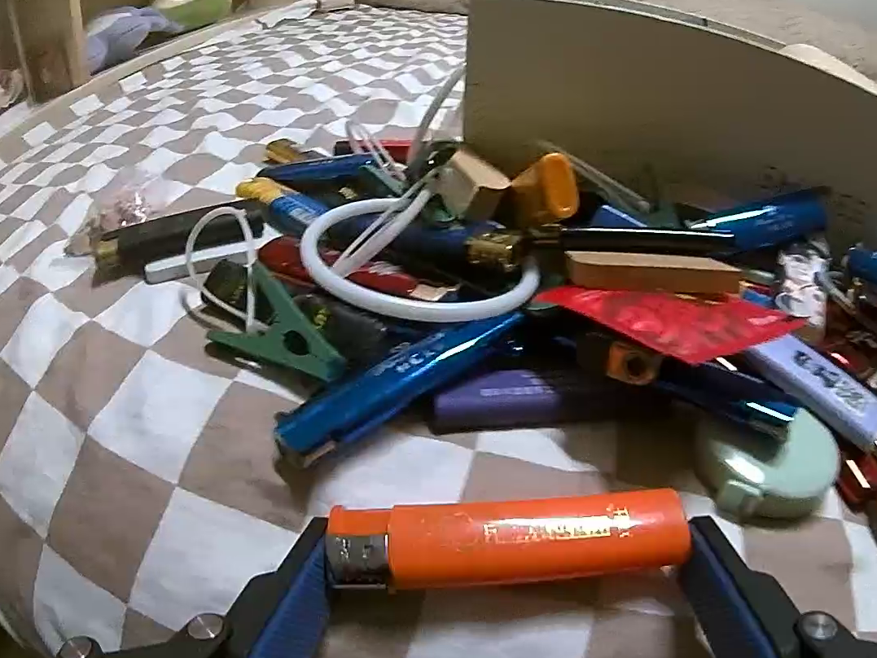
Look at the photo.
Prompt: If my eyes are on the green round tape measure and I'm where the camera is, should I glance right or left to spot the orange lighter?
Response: left

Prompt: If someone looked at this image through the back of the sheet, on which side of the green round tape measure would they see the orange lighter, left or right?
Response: right

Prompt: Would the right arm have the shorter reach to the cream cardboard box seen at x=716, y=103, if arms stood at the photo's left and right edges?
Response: yes

